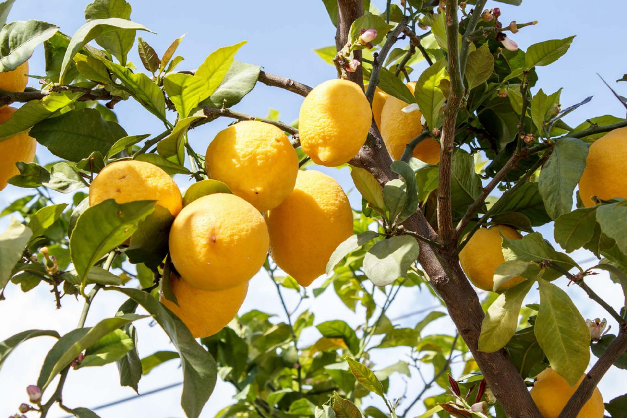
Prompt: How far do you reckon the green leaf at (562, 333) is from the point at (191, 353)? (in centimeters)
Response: around 27.3cm

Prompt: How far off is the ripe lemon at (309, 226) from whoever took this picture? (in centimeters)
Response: around 73.3cm

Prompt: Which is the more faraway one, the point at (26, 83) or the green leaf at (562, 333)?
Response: the point at (26, 83)

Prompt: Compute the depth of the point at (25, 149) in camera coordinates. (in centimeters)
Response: around 78.6cm

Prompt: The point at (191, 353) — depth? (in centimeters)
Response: around 59.4cm

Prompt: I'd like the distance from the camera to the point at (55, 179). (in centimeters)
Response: around 70.2cm

